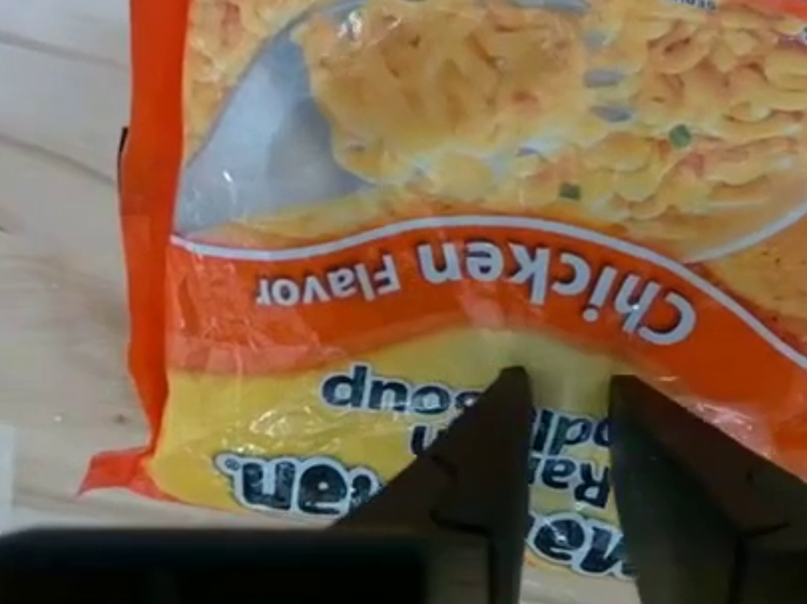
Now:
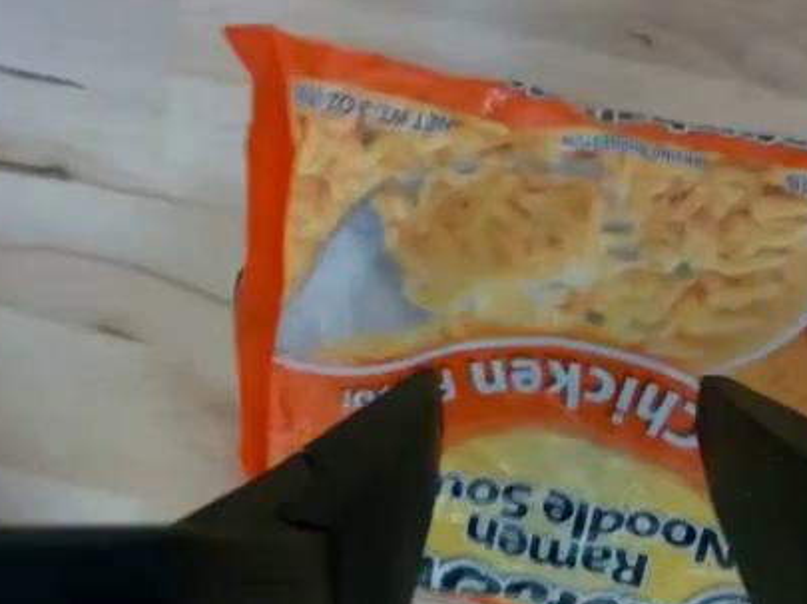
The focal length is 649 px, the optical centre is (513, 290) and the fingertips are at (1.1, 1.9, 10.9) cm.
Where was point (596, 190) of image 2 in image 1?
[578, 32]
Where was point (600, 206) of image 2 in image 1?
[583, 52]
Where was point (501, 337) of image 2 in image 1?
[455, 215]
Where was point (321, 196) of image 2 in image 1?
[229, 25]
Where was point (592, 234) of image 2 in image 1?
[571, 87]
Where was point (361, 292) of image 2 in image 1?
[281, 153]
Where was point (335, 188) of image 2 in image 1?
[247, 15]
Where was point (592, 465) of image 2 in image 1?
[560, 367]
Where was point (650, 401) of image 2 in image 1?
[629, 294]
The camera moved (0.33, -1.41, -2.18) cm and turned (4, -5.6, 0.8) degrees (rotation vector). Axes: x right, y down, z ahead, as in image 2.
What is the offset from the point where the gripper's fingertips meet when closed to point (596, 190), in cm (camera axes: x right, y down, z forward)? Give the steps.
Same point in image 1: (578, 32)
Lens distortion: small
Without the rotation = (578, 32) rotated by (-4, 5.6, -0.8) degrees = (637, 79)
Parallax in y = 79 − 190 = -111 px
Pixels from centre = 79 − 290 = -211 px
Depth = (focal length × move down − pixels from centre × move ahead) ÷ parallax = (649 × (-1.41) − (-211) × (-2.18)) ÷ (-111) = (-915.09 − 459.98) ÷ (-111) = -1375.07 ÷ (-111) = 12.4 cm
Right of the camera = (x − centre x) × depth ÷ focal length = (596 − 513) × 12.4 ÷ 649 = 1.6 cm
Down from the camera = (y − centre y) × depth ÷ focal length = (190 − 290) × 12.4 ÷ 649 = -1.9 cm
From the fingertips = (right, down, depth) − fingertips = (1.6, -1.9, 12.4) − (1.1, 1.9, 10.9) = (0.5, -3.8, 1.5) cm
Would closing now pinch that exact spot? no
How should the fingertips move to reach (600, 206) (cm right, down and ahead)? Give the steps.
Same point in image 1: (583, 52)
Lens distortion: small
Without the rotation = (583, 52) rotated by (-4, 5.6, -0.8) degrees = (643, 98)
Parallax in y = 98 − 206 = -108 px
Pixels from centre = 98 − 290 = -192 px
Depth = (focal length × move down − pixels from centre × move ahead) ÷ parallax = (649 × (-1.41) − (-192) × (-2.18)) ÷ (-108) = (-915.09 − 418.56) ÷ (-108) = -1333.65 ÷ (-108) = 12.3 cm
Right of the camera = (x − centre x) × depth ÷ focal length = (600 − 513) × 12.3 ÷ 649 = 1.6 cm
Down from the camera = (y − centre y) × depth ÷ focal length = (206 − 290) × 12.3 ÷ 649 = -1.6 cm
From the fingertips = (right, down, depth) − fingertips = (1.6, -1.6, 12.3) − (1.1, 1.9, 10.9) = (0.5, -3.5, 1.4) cm
Would closing now pinch that exact spot? no
